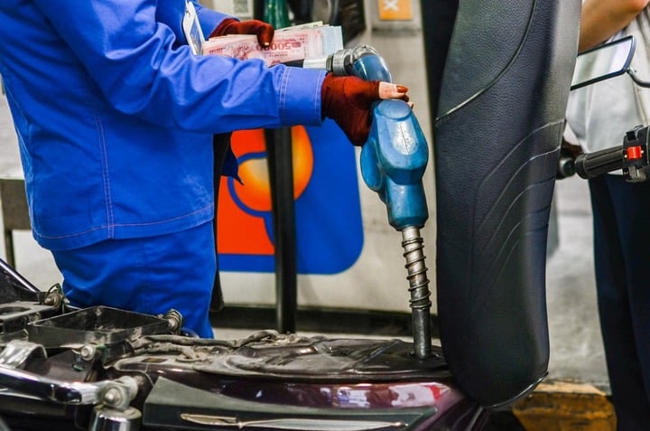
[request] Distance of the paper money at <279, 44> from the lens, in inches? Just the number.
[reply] 70.0
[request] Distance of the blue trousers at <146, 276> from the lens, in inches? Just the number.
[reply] 68.2
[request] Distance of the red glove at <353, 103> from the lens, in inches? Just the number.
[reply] 62.0
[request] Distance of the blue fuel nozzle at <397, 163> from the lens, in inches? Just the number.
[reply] 60.2
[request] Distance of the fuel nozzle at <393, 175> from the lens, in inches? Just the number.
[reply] 60.6
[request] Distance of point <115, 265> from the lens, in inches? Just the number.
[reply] 67.3
